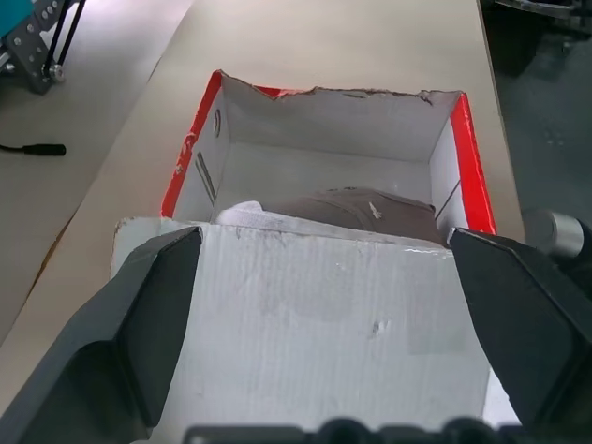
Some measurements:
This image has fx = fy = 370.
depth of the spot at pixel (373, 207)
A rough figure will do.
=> Estimated at 23 cm.
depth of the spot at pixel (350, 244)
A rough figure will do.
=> Estimated at 18 cm.
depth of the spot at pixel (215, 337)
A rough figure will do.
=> Estimated at 18 cm.
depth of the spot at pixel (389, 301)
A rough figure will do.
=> Estimated at 18 cm.
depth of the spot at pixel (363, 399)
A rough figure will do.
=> Estimated at 18 cm.
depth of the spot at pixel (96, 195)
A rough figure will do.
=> Estimated at 30 cm.
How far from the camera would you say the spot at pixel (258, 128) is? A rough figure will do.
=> Estimated at 31 cm.
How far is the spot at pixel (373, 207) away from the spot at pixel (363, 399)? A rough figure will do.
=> Close to 11 cm.
